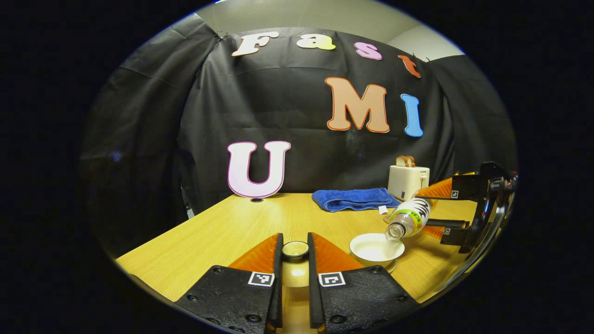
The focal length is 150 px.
how far away is pixel 279,84 from the camera in this shot
(in cm)
62

how far away is pixel 206,176 from the camera in this shot
(in cm)
59

how far away is pixel 238,127 from the camera in this shot
(in cm)
65

how far away is pixel 231,217 from the camera in this shot
(in cm)
38

how far away is pixel 226,173 from the camera in this shot
(in cm)
66

how far away is pixel 193,164 from the camera in this shot
(in cm)
55

